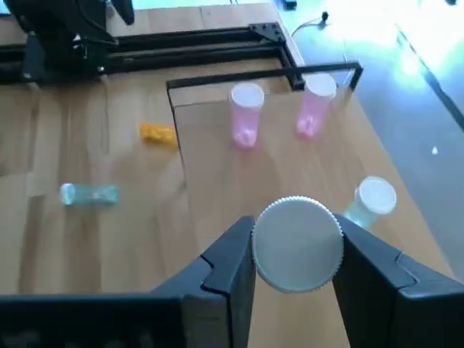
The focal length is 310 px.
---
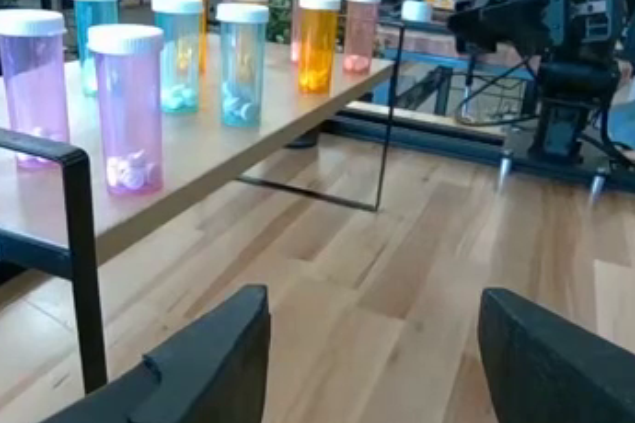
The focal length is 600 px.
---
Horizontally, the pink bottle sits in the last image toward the left.
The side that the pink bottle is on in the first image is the right.
